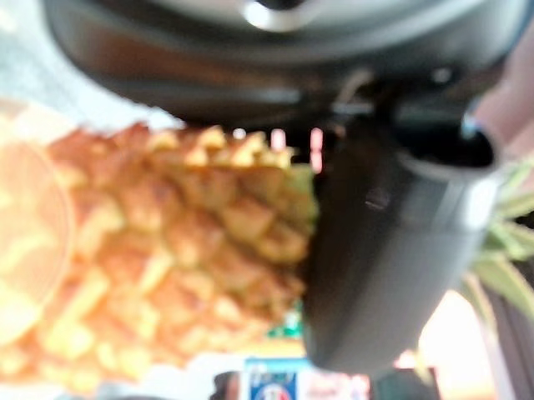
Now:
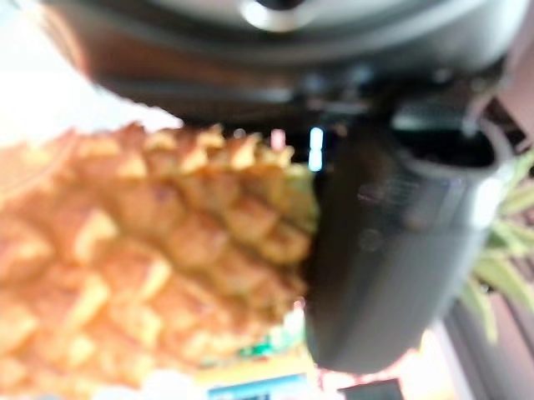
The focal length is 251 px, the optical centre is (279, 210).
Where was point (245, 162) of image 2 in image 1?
moved
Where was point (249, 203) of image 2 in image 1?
moved
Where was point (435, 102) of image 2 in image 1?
on the gripper
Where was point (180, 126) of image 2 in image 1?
on the gripper
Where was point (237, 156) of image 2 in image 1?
moved
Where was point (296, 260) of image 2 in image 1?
moved
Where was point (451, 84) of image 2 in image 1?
on the gripper
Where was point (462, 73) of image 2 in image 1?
on the gripper
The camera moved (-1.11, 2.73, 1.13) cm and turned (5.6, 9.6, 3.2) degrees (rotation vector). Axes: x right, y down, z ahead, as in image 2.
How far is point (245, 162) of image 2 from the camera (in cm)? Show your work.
Same point in image 1: it moved, so can't triangulate
Depth ≈ 7.8 cm
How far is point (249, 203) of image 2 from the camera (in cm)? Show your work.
Same point in image 1: it moved, so can't triangulate
Depth ≈ 7.4 cm
